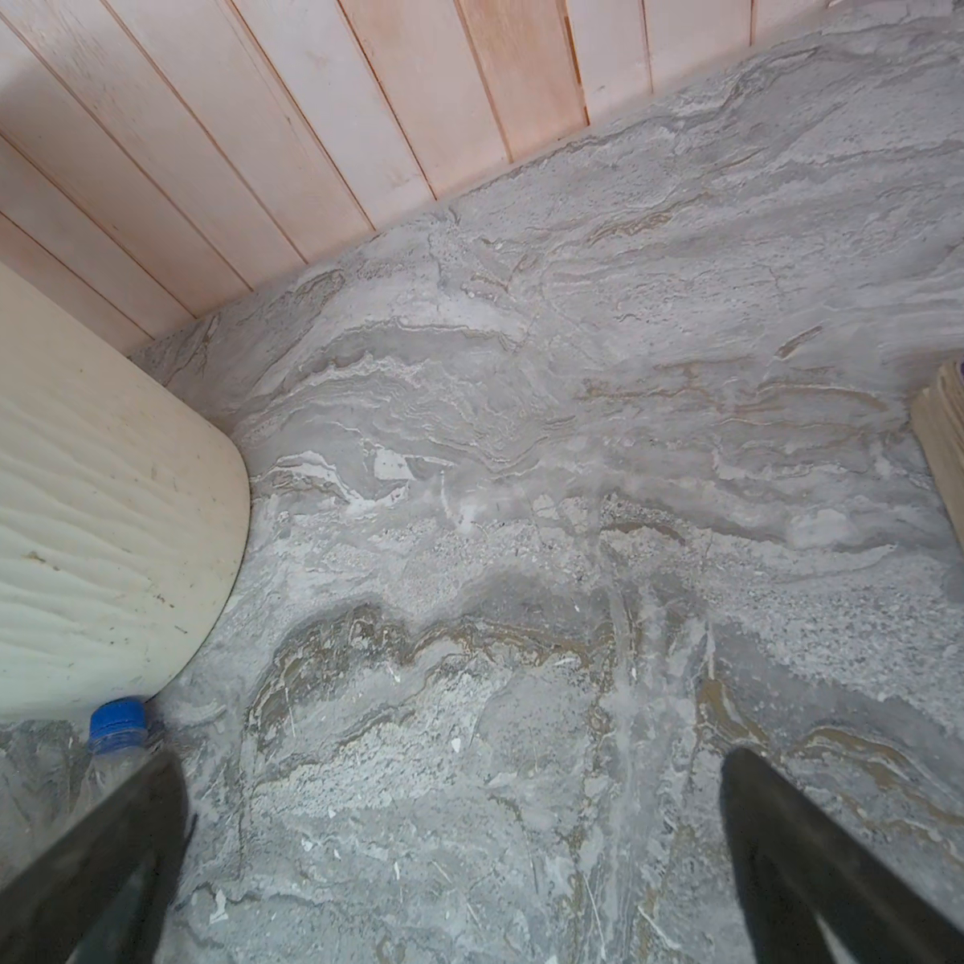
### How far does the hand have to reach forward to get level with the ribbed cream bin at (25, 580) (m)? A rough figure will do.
0.15 m

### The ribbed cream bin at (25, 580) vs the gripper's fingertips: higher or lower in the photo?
higher

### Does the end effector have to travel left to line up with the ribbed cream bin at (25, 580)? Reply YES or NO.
YES

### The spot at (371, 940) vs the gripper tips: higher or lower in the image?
lower

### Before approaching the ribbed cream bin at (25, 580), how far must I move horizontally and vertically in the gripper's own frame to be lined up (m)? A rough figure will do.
left by 0.20 m; down by 0.07 m

